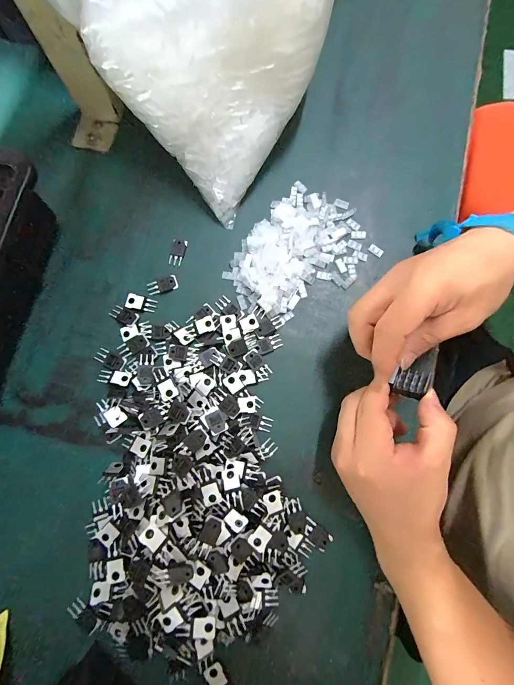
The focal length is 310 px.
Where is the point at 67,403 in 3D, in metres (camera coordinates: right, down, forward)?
(-0.190, 0.061, 0.314)

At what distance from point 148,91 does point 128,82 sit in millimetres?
22

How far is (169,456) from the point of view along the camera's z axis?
0.910ft

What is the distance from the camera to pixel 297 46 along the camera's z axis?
10.95 inches

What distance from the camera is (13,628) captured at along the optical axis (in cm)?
26.7

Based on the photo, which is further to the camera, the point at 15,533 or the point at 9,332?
the point at 9,332

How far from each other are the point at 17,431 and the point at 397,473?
1.137 feet

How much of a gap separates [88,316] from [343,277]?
10.71 inches

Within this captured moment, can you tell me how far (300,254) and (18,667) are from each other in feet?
1.430

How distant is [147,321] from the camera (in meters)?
0.326

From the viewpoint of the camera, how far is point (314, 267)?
0.336m

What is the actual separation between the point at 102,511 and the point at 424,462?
28.0cm

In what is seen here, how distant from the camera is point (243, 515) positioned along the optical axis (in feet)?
0.869

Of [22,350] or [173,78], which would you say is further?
[22,350]

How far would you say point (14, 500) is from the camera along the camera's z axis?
0.299 meters

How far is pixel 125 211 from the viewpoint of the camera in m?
0.357

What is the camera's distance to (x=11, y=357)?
32.0 centimetres

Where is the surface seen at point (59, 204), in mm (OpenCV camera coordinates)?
(-221, -155, 351)

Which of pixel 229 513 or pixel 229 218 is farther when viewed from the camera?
pixel 229 218

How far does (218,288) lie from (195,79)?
18.6 cm

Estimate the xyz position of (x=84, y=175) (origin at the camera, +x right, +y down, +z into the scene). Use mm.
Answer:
(-199, -192, 362)
